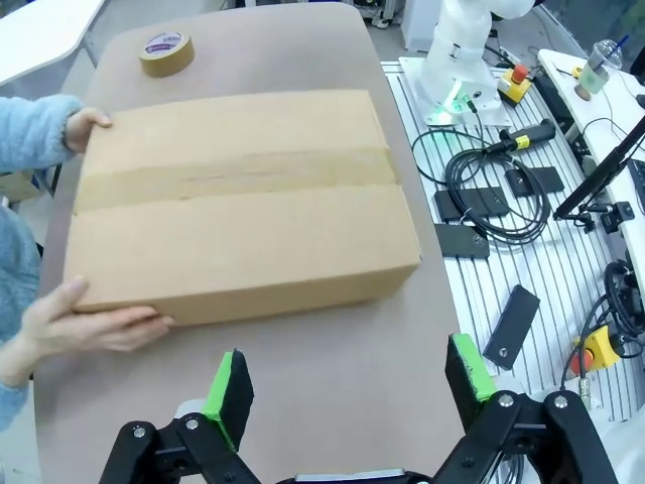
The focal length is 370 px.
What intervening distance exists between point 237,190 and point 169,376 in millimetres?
242

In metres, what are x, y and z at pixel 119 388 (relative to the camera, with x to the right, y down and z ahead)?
(-0.256, 0.182, 0.391)

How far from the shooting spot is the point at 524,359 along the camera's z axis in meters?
0.56

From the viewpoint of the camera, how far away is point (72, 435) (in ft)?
1.17

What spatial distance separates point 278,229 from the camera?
35.5 centimetres

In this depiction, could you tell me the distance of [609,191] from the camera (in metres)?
0.65

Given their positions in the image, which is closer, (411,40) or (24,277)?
(24,277)

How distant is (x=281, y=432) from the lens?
1.260 feet

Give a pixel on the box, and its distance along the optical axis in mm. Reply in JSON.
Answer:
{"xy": [242, 192], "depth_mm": 368}

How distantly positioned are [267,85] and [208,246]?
38.4 centimetres

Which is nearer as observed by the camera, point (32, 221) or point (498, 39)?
point (32, 221)

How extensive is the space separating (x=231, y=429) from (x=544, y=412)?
0.322 ft

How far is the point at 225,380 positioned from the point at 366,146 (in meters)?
0.34

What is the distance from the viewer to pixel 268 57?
2.065ft

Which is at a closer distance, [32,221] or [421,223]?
[421,223]

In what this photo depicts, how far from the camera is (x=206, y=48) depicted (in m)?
0.64

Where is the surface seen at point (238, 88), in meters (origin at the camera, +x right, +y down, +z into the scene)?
(-0.146, -0.279, 0.595)

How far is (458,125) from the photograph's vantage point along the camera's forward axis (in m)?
0.76
